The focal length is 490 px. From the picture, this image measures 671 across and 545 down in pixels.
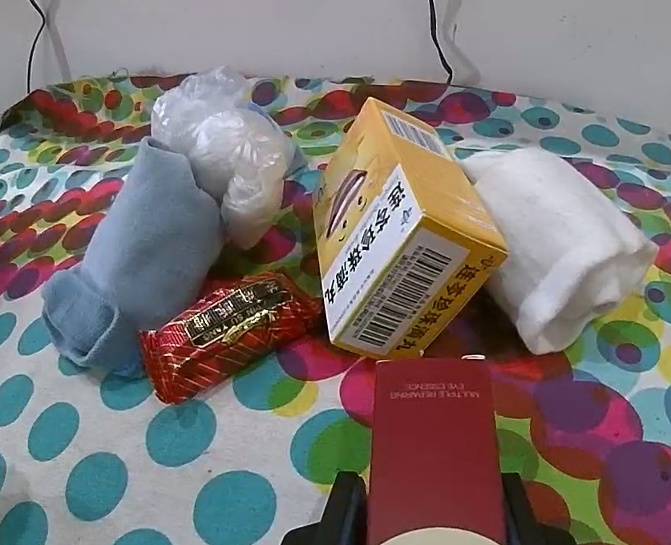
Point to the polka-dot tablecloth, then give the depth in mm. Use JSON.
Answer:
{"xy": [50, 510], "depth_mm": 130}

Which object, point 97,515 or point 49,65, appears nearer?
point 97,515

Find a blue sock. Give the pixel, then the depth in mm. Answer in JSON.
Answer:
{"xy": [138, 253], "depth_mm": 162}

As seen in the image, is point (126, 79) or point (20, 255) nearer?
point (20, 255)

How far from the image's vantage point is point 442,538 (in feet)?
0.276

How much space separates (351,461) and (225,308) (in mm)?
64

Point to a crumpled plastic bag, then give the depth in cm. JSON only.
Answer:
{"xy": [230, 149], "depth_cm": 17.2}

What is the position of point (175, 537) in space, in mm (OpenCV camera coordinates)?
(-48, 71, 120)

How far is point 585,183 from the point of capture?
0.147 m

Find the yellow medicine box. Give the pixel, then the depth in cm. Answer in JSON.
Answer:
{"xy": [406, 245], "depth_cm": 12.4}

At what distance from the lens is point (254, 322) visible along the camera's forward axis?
6.18 inches

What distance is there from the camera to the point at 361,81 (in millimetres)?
330

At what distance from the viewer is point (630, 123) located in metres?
0.280

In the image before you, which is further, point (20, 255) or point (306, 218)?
point (20, 255)

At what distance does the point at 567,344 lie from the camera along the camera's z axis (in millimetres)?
146

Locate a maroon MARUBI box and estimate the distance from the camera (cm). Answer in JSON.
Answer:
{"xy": [434, 486], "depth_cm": 9.3}

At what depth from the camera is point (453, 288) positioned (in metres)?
0.134

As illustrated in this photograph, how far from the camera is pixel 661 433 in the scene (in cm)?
12.0

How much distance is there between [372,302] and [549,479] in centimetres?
7.0

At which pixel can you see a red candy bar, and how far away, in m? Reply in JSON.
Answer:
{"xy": [230, 333], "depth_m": 0.154}

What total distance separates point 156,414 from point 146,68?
1.126 feet

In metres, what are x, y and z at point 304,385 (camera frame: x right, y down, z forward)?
(-0.010, 0.036, 0.155)

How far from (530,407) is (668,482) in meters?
0.049
